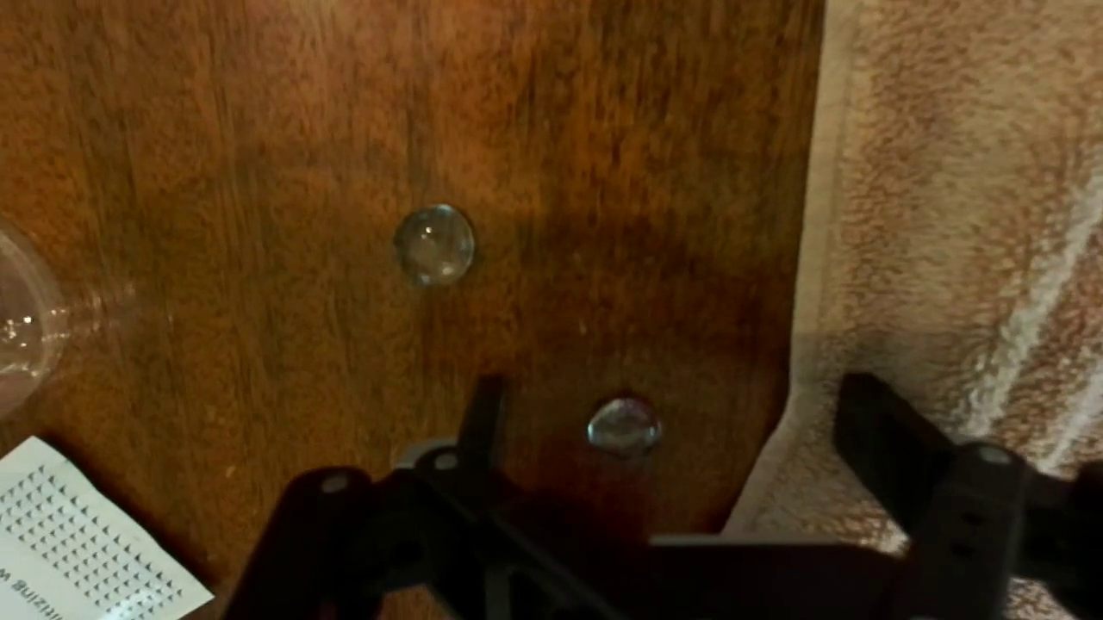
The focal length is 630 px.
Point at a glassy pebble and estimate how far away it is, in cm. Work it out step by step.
Pixel: (434, 238)
Opposite edges: (423, 209), (448, 283)
Apparent size = √((448 - 423)² + (283 - 209)²) = 78 px
True size ≈ 1.8 cm
Distance from the camera = focal length × true size / apparent size = 630 × 1.8 / 78 = 14.5 cm
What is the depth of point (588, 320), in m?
0.158
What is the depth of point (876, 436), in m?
0.140
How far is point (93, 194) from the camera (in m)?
0.147
